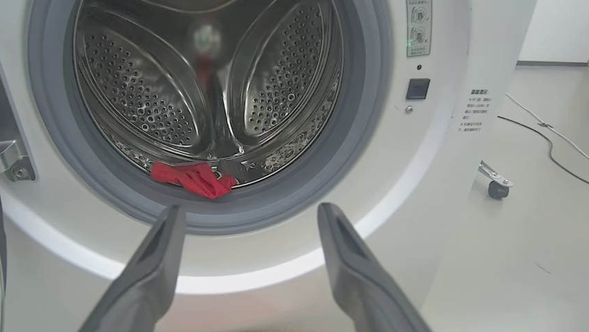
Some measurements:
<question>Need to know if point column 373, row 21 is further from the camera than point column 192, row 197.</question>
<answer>No</answer>
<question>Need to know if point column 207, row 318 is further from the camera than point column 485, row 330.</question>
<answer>No</answer>
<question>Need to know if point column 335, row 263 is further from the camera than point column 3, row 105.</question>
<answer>No</answer>
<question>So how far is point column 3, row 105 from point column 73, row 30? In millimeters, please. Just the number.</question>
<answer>83</answer>
